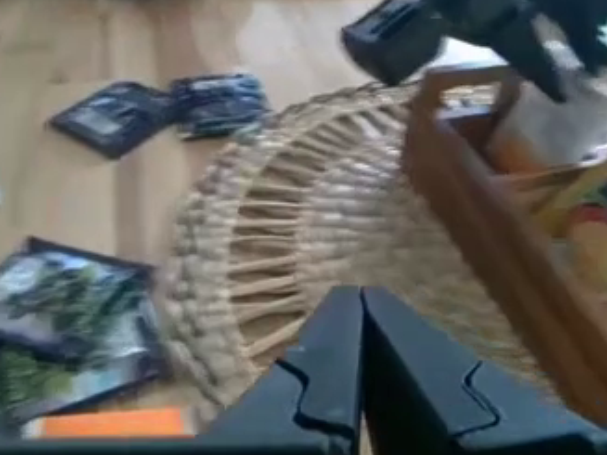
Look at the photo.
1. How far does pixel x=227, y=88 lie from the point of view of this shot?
approx. 44.0 cm
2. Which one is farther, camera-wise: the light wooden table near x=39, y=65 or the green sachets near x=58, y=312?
the light wooden table
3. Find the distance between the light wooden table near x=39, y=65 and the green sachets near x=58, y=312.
approx. 25.9 cm
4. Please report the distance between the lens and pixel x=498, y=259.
approx. 29.2 cm
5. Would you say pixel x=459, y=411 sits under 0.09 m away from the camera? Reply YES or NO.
YES
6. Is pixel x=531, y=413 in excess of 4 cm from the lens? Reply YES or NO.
YES
